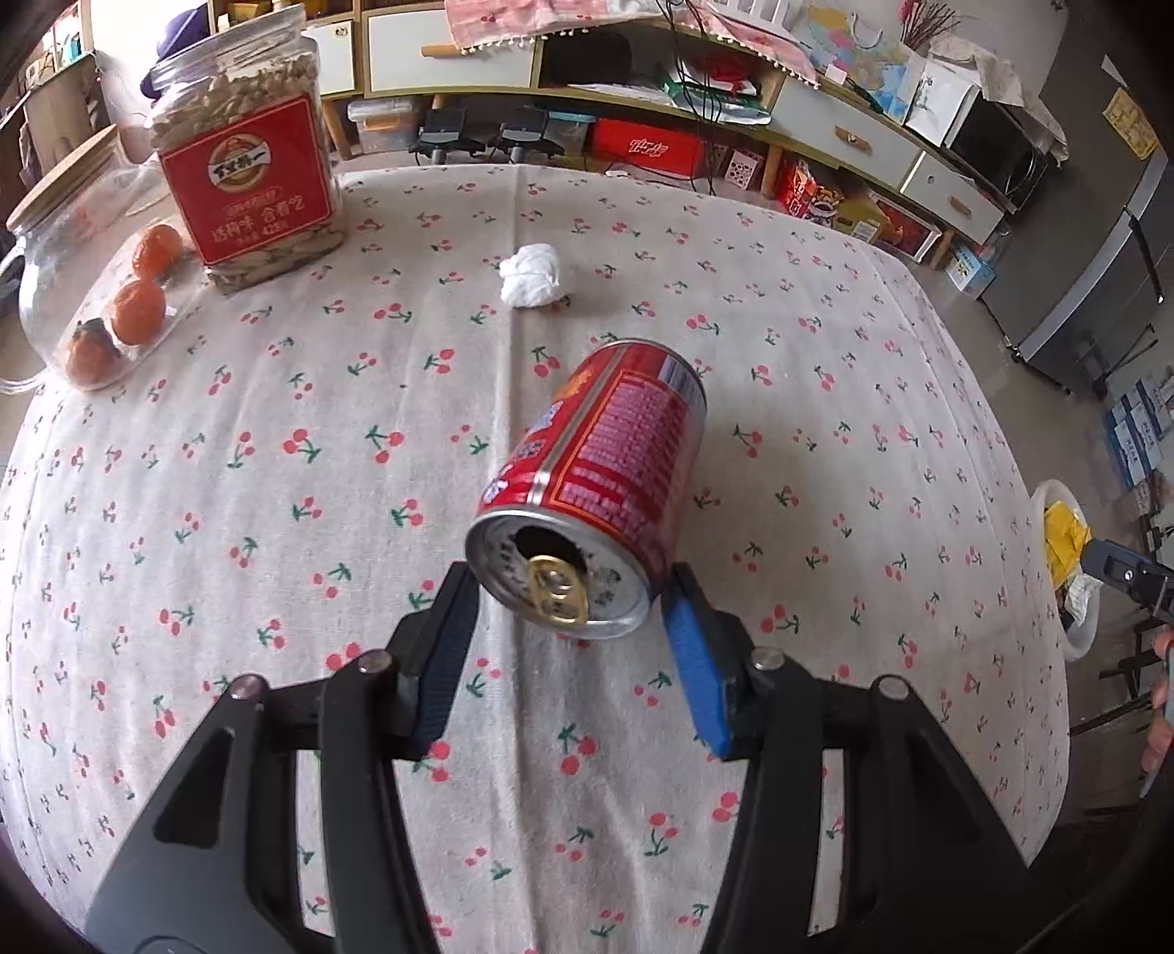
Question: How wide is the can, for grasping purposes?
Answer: 0.042 m

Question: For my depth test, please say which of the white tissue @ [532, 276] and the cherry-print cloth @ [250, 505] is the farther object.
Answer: the white tissue

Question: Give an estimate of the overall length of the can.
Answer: 0.091 m

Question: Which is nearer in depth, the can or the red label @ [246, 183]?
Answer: the can

